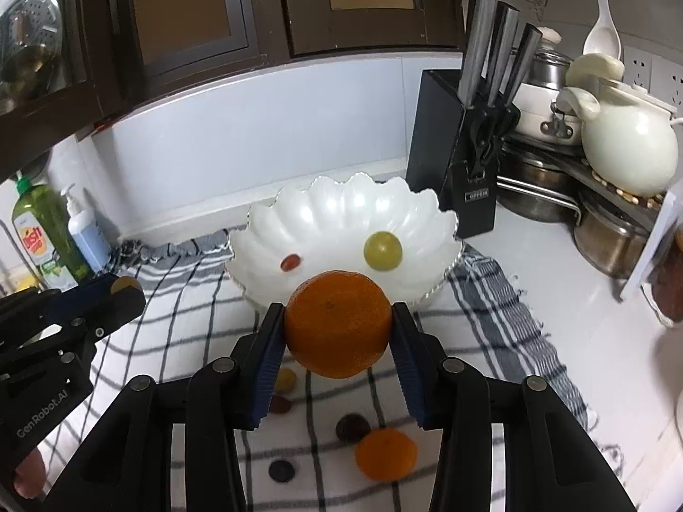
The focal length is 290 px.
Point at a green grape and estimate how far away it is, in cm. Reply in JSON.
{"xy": [381, 250], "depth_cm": 34.6}
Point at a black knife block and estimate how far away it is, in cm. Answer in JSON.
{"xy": [442, 148], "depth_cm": 35.2}
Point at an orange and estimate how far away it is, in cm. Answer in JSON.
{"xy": [337, 325], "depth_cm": 9.9}
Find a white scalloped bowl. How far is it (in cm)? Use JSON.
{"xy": [323, 223], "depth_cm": 44.7}
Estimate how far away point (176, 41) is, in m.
0.428
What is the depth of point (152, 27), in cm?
39.3
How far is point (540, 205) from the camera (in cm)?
39.2
